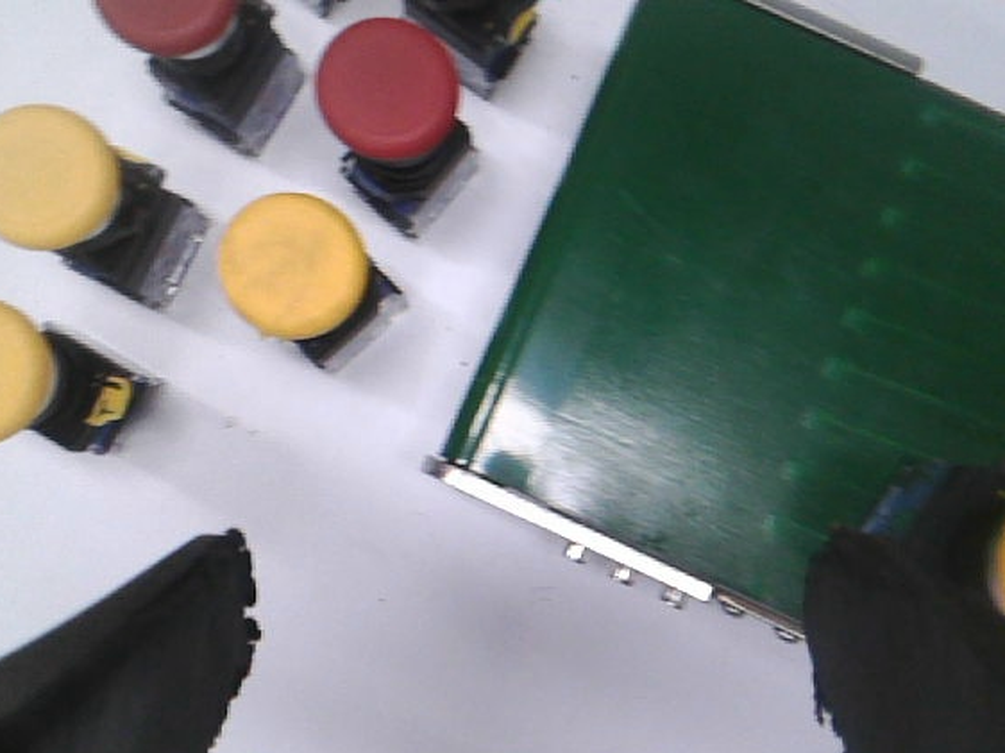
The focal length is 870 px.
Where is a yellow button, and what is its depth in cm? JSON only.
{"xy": [42, 170], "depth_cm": 22.5}
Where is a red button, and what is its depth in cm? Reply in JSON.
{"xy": [387, 76], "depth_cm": 23.2}
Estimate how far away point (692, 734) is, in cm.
29.4
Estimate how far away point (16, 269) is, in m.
0.299
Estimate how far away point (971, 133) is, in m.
0.242
